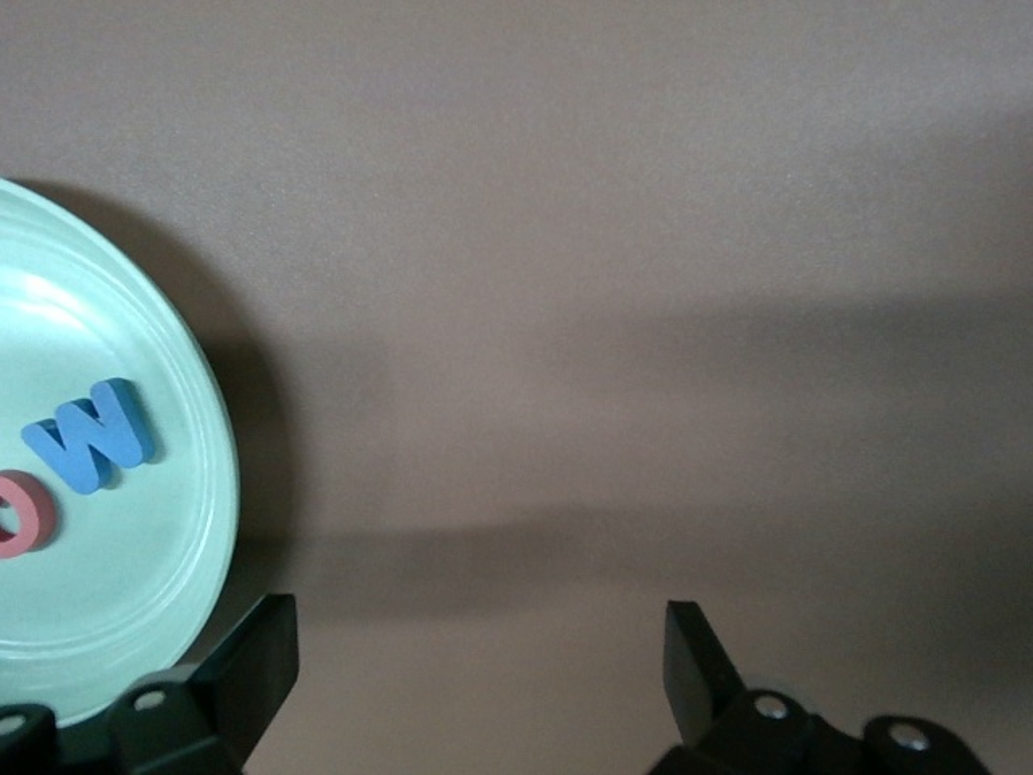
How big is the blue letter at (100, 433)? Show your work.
Real span ≈ 3.8 cm
Edges: (49, 464), (139, 411)
Span in the image = √((139 − 49)² + (464 − 411)²) = 104 px
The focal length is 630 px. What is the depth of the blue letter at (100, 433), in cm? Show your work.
Distance from the camera = focal length × real span ÷ span in the image = 630 × 3.8 ÷ 104 = 23.0 cm
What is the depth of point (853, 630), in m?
0.237
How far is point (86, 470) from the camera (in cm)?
21.9
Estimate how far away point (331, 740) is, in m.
0.250
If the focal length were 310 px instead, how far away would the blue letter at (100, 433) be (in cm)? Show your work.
Distance from the camera = focal length × real span ÷ span in the image = 310 × 3.8 ÷ 104 = 11.3 cm
